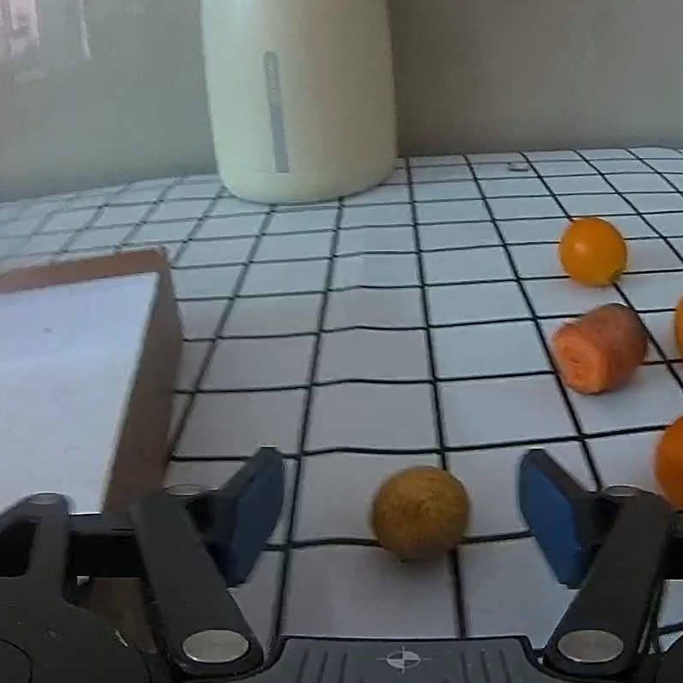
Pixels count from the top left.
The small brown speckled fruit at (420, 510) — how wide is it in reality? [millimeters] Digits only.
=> 26
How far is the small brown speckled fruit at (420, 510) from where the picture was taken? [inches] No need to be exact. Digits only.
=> 6
